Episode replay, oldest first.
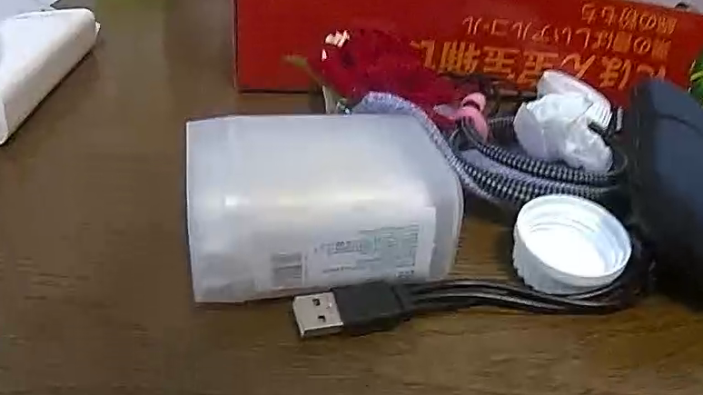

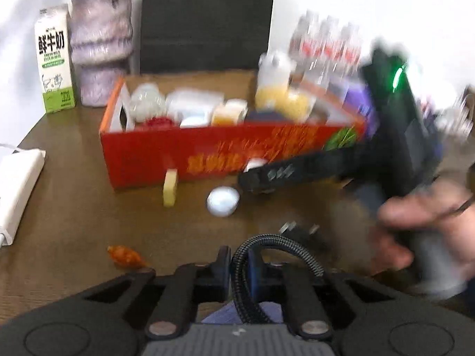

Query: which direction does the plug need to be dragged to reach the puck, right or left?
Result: left
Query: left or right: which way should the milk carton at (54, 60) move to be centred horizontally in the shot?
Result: right
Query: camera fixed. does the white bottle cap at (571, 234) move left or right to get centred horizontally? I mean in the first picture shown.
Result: left
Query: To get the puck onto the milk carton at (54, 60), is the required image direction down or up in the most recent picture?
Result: up
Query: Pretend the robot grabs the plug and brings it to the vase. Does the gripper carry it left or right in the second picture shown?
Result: left
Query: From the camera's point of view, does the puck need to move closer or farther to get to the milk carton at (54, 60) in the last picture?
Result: farther
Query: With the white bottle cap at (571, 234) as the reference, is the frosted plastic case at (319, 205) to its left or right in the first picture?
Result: left
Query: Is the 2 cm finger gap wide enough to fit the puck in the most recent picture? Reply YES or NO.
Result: NO
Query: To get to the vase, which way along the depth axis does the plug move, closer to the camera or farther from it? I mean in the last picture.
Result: farther
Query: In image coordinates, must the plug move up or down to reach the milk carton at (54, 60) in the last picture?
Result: up
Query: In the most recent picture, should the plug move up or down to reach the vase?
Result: up
